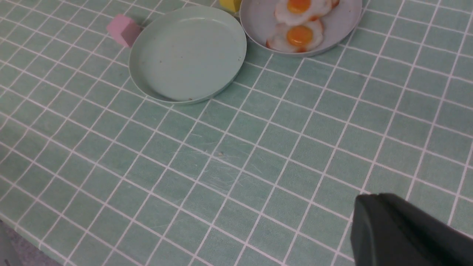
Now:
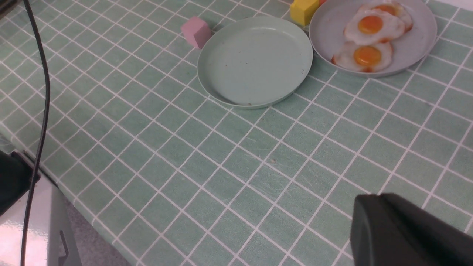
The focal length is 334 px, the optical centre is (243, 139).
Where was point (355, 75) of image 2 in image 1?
[290, 56]
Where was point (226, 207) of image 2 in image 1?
[178, 209]
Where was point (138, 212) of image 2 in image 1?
[86, 229]
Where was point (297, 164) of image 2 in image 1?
[245, 153]
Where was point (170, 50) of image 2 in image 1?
[98, 53]
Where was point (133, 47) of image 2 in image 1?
[59, 55]
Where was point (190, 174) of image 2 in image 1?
[137, 181]
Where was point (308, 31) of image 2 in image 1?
[239, 17]
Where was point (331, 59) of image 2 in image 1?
[265, 43]
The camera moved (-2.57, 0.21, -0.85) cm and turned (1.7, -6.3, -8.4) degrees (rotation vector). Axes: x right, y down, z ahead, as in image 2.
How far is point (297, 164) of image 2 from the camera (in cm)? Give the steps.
Match in image 1: (245, 153)
Lens distortion: small
Without the rotation = (245, 153) rotated by (-1.7, 6.3, 8.4) degrees = (279, 166)
Disparity in x = 279 − 297 = -18 px
Pixels from centre = 279 − 243 = 36 px
Depth = (focal length × move right − pixels from centre × move ahead) ÷ disparity = (334 × (-2.57) − 36 × (-0.85)) ÷ (-18) = (-858.38 − (-30.6)) ÷ (-18) = -827.78 ÷ (-18) = 46.0 cm
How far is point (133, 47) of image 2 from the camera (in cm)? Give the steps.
Match in image 1: (59, 55)
Lens distortion: small
Without the rotation = (59, 55) rotated by (-1.7, 6.3, 8.4) degrees = (118, 47)
Disparity in x = 118 − 133 = -15 px
Pixels from centre = 118 − 243 = -125 px
Depth = (focal length × move right − pixels from centre × move ahead) ÷ disparity = (334 × (-2.57) − (-125) × (-0.85)) ÷ (-15) = (-858.38 − 106.25) ÷ (-15) = -964.63 ÷ (-15) = 64.3 cm
